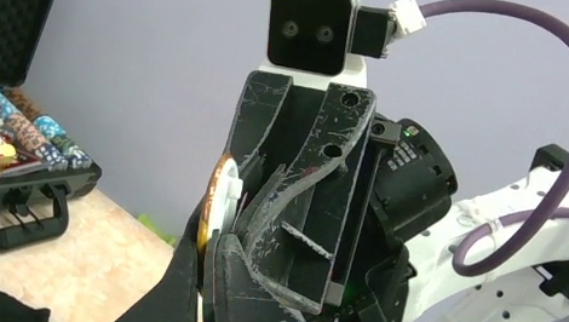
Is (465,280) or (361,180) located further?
(465,280)

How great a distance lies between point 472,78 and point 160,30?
0.45m

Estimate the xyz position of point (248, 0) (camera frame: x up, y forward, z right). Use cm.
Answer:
(23.1, 76.3, -5.4)

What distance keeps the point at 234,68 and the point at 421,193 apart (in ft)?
1.68

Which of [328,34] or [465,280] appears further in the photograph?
[465,280]

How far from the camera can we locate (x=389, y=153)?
0.26 meters

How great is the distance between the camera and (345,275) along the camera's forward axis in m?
0.24

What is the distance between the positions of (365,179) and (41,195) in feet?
1.70

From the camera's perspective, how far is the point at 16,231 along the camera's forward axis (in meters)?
0.57

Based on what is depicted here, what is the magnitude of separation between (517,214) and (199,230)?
0.33 metres

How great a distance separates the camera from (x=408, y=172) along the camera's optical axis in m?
0.32

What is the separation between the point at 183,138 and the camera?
0.82 meters

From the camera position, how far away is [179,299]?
0.310 ft

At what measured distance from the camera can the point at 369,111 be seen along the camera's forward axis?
23.5 centimetres

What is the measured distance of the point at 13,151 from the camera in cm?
60.7

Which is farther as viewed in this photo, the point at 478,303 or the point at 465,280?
the point at 478,303

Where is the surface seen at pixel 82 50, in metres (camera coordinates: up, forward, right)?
(0.177, 0.804, -0.322)
